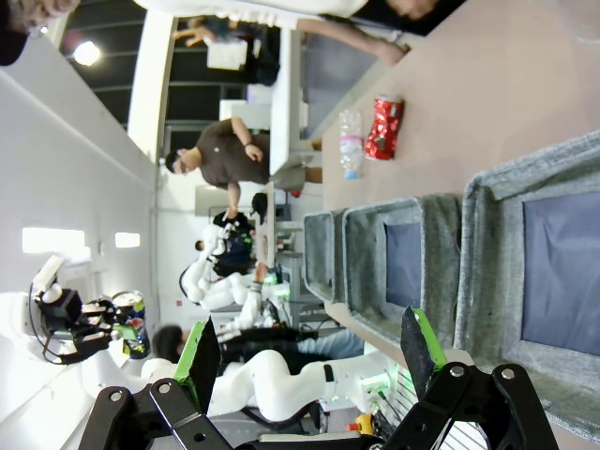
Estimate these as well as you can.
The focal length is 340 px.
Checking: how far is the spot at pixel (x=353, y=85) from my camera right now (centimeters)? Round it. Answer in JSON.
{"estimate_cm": 306}
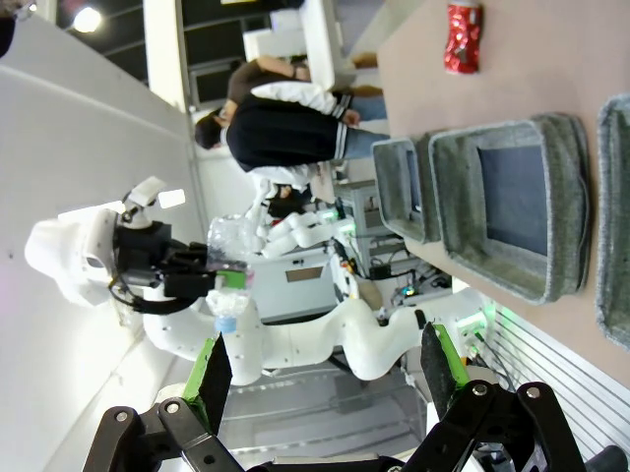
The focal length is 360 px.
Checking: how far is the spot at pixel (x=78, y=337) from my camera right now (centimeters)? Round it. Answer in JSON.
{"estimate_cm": 188}
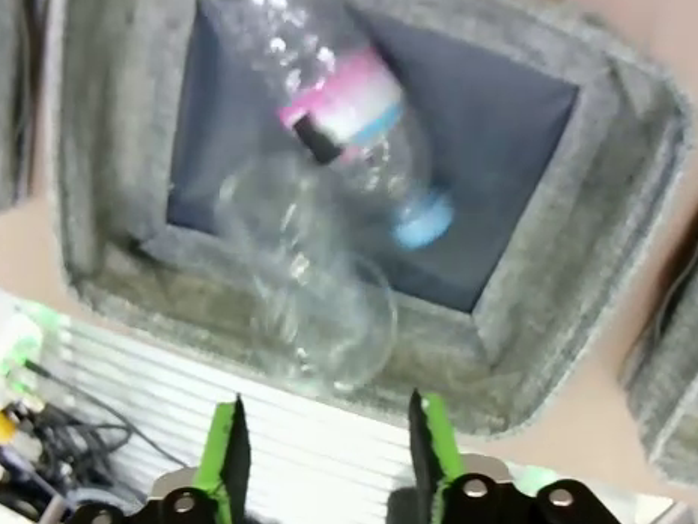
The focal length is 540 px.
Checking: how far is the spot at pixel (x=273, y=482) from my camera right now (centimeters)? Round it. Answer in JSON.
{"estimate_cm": 69}
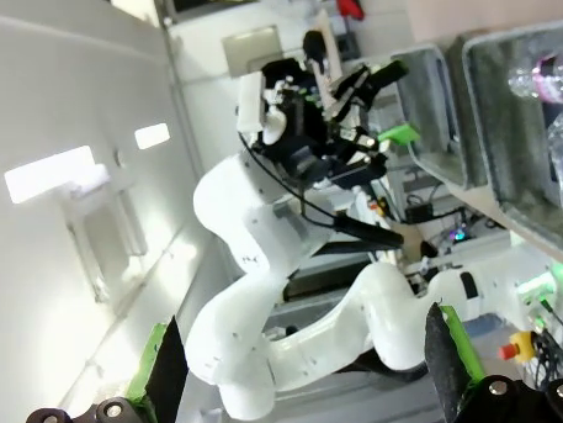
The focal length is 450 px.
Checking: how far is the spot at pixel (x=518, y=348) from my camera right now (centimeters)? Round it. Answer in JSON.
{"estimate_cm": 92}
